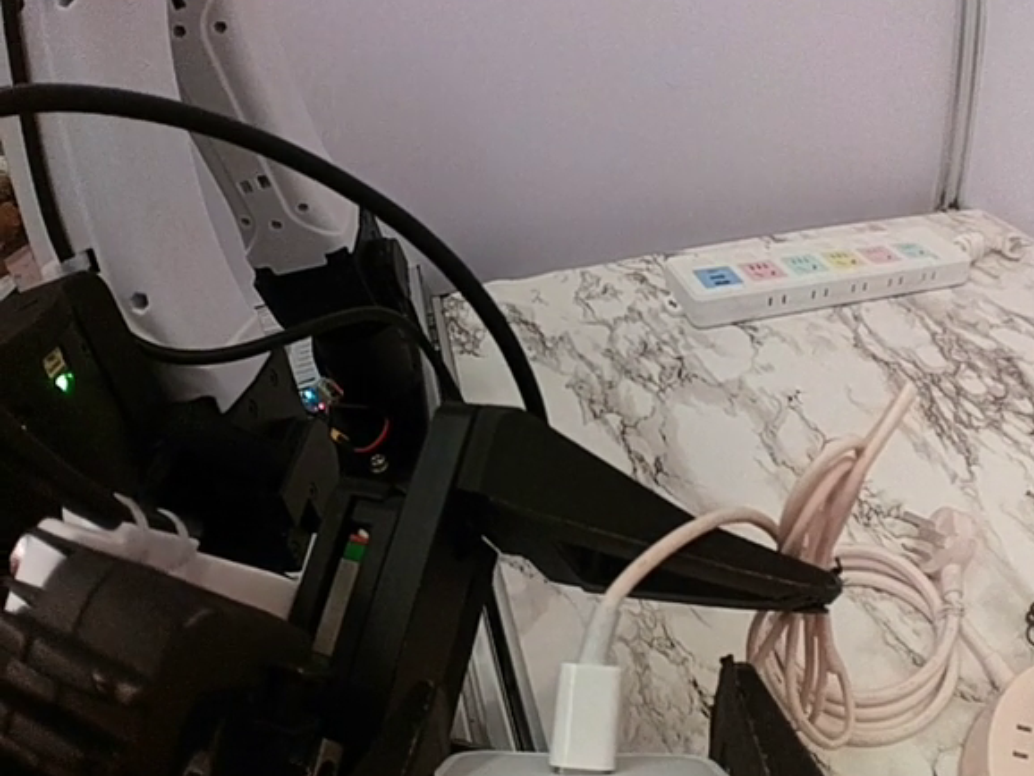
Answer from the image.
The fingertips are 16.5 cm off the tabletop.
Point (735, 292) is 2.8 cm above the tabletop.
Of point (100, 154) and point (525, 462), point (525, 462) is lower.
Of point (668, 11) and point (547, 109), point (547, 109) is lower.
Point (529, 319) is 0.0 cm above the tabletop.
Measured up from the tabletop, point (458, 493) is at 18.2 cm.
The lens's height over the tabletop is 26.3 cm.
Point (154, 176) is 23.6 cm above the tabletop.
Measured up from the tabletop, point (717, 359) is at 0.0 cm.
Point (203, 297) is 19.3 cm above the tabletop.
